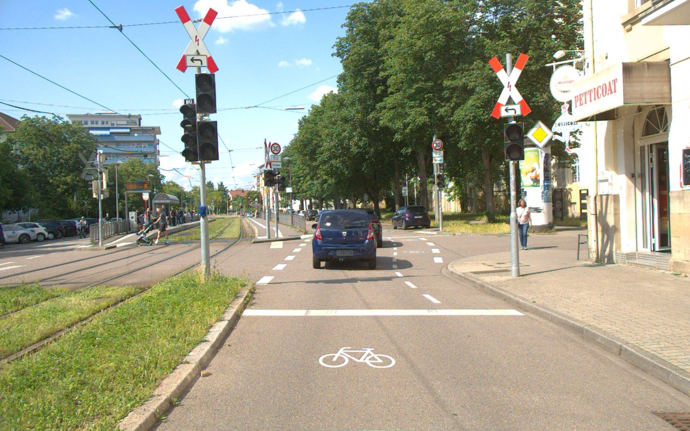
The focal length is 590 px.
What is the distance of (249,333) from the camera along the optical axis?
7.15 metres

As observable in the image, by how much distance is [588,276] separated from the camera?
10887 millimetres

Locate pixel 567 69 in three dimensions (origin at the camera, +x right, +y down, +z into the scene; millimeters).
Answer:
(5566, -3495, 14694)

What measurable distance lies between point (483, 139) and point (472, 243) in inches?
481

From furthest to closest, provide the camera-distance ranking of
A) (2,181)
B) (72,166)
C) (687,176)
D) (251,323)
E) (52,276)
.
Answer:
(72,166) > (2,181) > (52,276) > (687,176) > (251,323)

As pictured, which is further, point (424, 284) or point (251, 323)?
point (424, 284)

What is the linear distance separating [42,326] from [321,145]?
48.9 metres

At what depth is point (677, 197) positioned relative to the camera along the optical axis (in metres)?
11.0

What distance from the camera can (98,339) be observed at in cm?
642

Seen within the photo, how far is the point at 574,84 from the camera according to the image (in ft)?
47.3

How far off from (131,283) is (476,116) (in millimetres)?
22219

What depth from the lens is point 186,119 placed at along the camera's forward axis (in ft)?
38.0

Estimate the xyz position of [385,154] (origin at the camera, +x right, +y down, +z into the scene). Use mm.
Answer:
(3348, -4774, 48321)

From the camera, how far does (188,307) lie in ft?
27.8

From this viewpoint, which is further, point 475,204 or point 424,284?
point 475,204

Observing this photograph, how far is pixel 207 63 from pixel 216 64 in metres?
0.16

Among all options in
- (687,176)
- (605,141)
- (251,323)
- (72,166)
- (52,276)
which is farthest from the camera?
(72,166)

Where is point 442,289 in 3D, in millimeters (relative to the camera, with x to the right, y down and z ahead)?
(1861, 1353, 11255)

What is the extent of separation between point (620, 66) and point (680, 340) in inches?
256

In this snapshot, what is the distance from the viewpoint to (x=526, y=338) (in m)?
6.99

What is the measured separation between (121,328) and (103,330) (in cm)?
29

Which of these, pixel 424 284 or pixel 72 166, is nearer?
pixel 424 284

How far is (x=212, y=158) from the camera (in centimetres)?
1164
